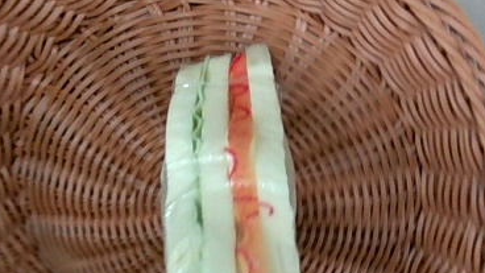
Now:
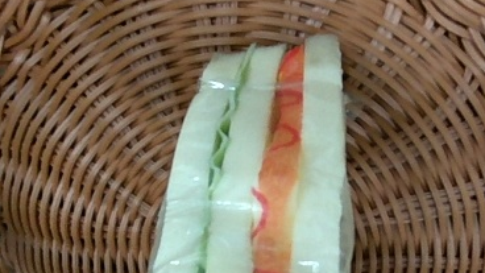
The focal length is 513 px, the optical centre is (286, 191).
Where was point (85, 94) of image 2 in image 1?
[87, 102]
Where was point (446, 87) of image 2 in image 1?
[344, 72]
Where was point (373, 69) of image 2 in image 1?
[292, 64]
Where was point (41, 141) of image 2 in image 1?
[56, 141]
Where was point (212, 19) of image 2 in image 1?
[176, 39]
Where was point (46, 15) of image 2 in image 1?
[55, 47]
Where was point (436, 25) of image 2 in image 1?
[332, 30]
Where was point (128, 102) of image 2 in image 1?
[119, 105]
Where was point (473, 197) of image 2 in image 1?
[375, 149]
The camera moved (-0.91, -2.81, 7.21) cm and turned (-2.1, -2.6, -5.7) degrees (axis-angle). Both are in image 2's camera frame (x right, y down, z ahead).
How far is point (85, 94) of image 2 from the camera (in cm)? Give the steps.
Match in image 1: (87, 102)
Lens distortion: small
Corrected for the turn = (87, 102) rotated by (2.1, 2.6, 5.7) degrees = (122, 66)
Disparity in x = 122 - 85 = 37 px
Pixels from centre = 122 - 286 = -164 px
Depth = (focal length * move right - pixels from centre * move ahead) / disparity = (513 * (-0.91) - (-164) * 7.21) / 37 = (-466.83 - (-1182.44)) / 37 = 715.61 / 37 = 19.3 cm
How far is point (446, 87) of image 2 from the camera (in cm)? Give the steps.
Match in image 1: (344, 72)
Lens distortion: small
Corrected for the turn = (344, 72) rotated by (2.1, 2.6, 5.7) degrees = (381, 59)
Disparity in x = 381 - 446 = -65 px
Pixels from centre = 381 - 286 = 95 px
Depth = (focal length * move right - pixels from centre * move ahead) / disparity = (513 * (-0.91) - 95 * 7.21) / (-65) = (-466.83 - 684.95) / (-65) = -1151.78 / (-65) = 17.7 cm
